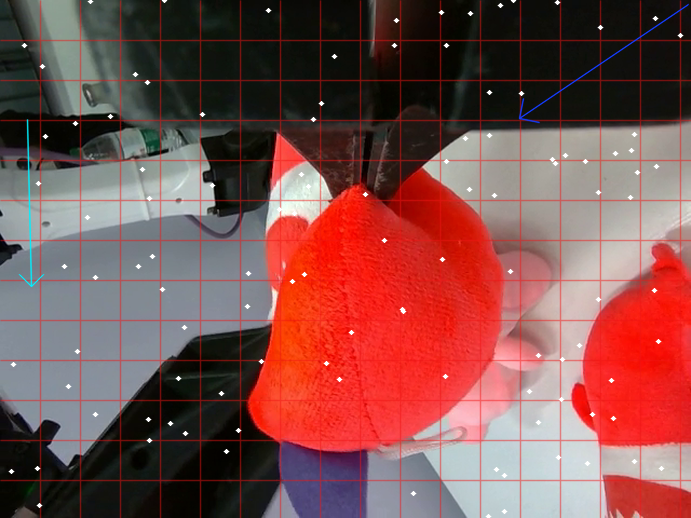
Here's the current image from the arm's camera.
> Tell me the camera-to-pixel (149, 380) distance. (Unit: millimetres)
193
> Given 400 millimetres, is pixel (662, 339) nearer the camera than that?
Yep
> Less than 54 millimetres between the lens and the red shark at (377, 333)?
Nope
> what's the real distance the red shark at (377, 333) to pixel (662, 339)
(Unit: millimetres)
221
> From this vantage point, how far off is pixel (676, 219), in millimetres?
249
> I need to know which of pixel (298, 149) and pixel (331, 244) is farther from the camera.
pixel (331, 244)
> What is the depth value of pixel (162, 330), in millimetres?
654
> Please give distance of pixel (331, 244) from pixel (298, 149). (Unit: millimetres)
32
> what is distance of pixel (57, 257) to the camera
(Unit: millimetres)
684
